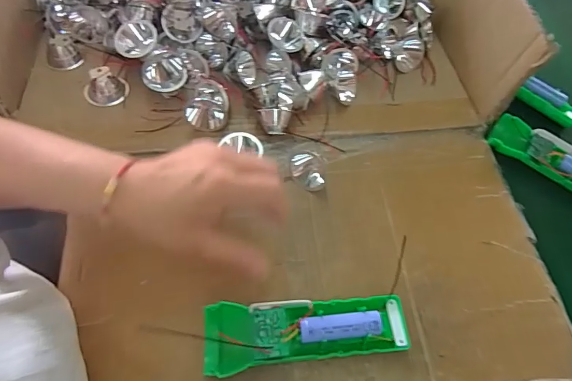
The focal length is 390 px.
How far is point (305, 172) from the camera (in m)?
0.38
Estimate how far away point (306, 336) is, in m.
0.29
